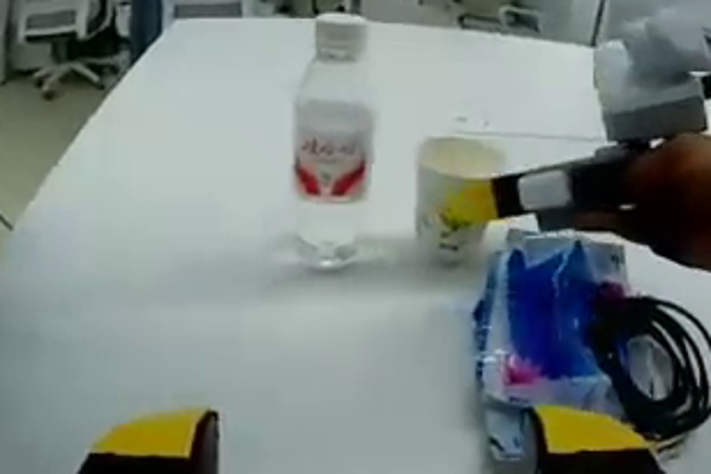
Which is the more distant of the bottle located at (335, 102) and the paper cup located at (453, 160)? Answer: paper cup
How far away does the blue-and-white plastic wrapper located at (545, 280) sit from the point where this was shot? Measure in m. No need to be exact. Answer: 0.32
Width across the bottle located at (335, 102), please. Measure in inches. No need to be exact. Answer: 2
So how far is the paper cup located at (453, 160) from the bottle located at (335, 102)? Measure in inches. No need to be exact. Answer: 4
